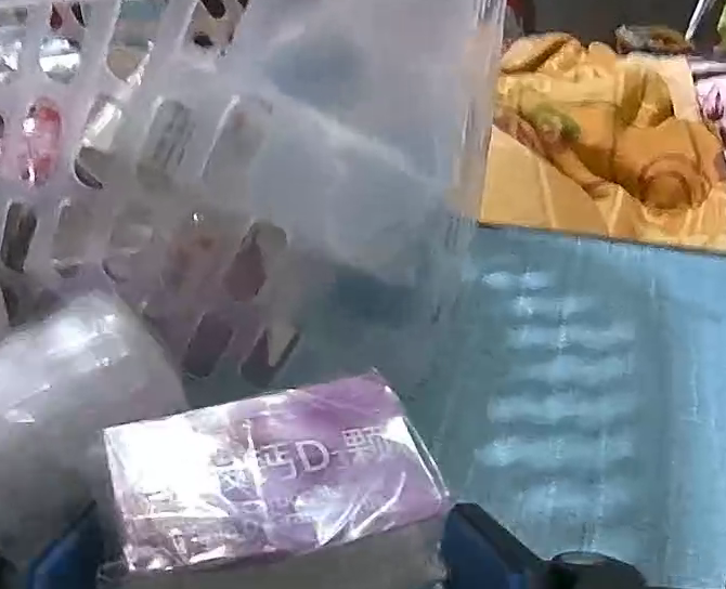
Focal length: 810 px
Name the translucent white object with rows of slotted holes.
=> A plastic basket
Which is closer to the camera if you compare the point at column 248, row 304 and the purple wrapped box at column 274, row 501? Reply in plain English.
=> Looks like the purple wrapped box at column 274, row 501.
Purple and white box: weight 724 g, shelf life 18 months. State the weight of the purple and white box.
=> 724 g
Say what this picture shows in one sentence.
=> A shiny purple and white box sits between dark gripper jaws, beside a translucent white plastic basket over a light blue surface.
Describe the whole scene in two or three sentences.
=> A glossy purple and white box with Chinese characters on it is at the bottom, between the dark jaws of a gripper. A translucent white basket with slotted holes fills the upper left, with a whitish rounded object below it. The surface on the right is light blue, and something with a yellow-orange printed picture lies at the upper right.
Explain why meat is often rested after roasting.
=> Resting lets the juices settle back through the meat, so less is lost when it is sliced.
